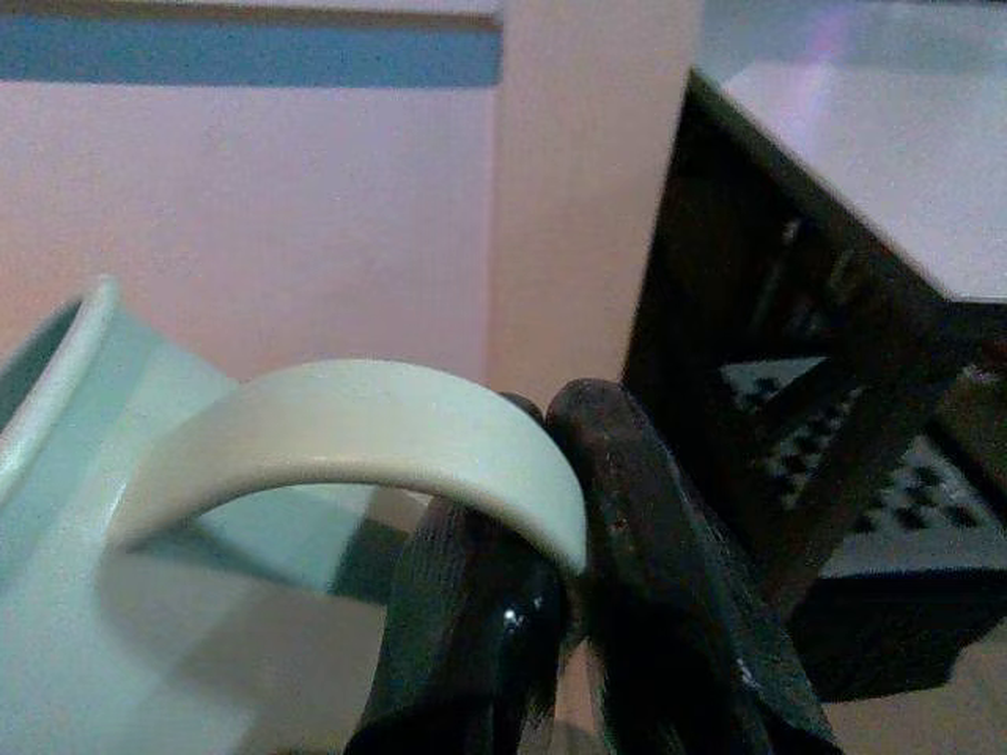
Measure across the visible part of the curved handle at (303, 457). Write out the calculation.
Real span ≈ 4.8 cm
Endpoints: (154, 448), (573, 474)
Span in pixels = √((573 - 154)² + (474 - 448)²) = 420 px
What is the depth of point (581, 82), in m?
0.337
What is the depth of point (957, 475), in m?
0.830
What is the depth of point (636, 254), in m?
0.399
